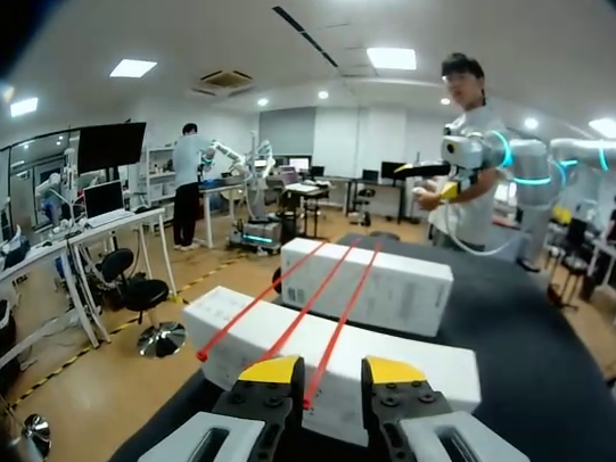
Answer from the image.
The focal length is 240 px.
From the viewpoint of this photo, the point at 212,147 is 97.9in away.
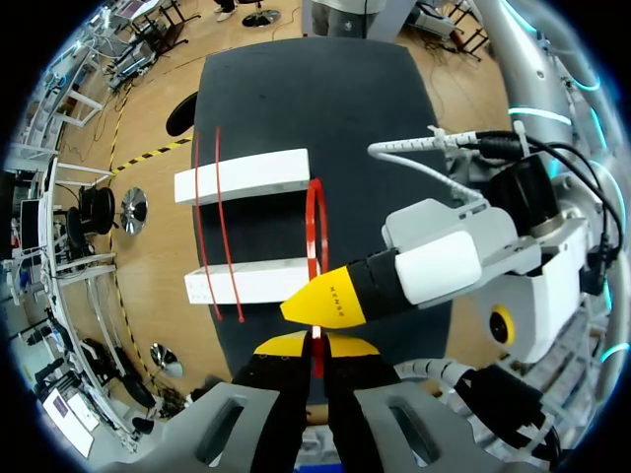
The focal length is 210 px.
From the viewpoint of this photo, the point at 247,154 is 17.7in away.
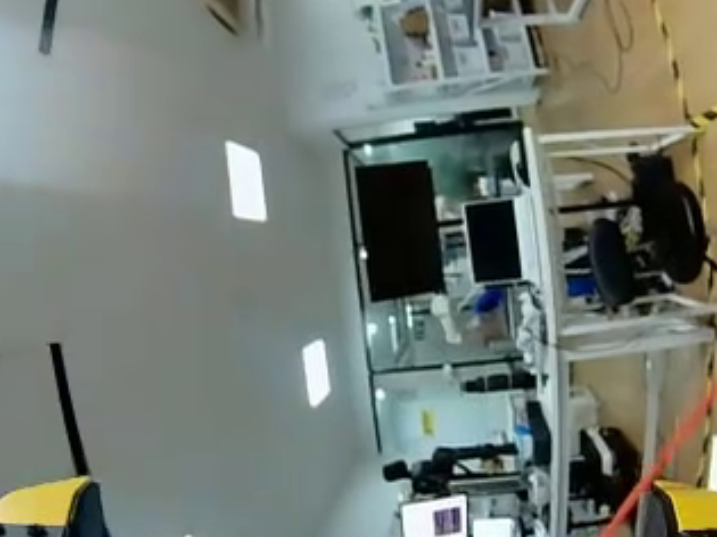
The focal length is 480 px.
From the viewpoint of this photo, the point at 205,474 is 104.6in away.
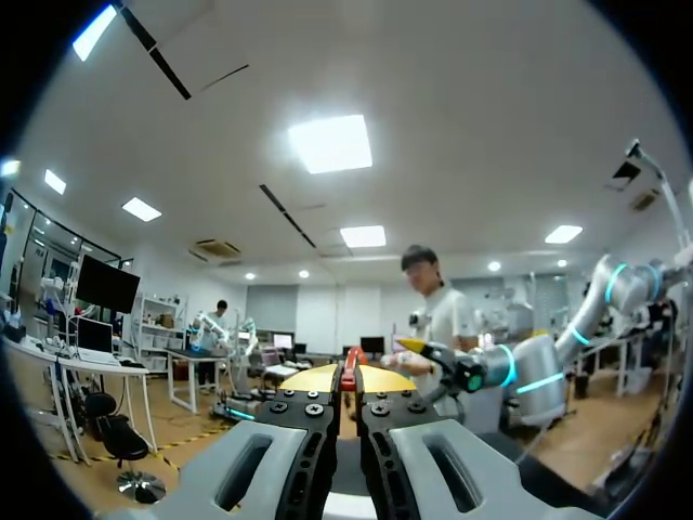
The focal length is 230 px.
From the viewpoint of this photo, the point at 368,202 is 101.0in away.
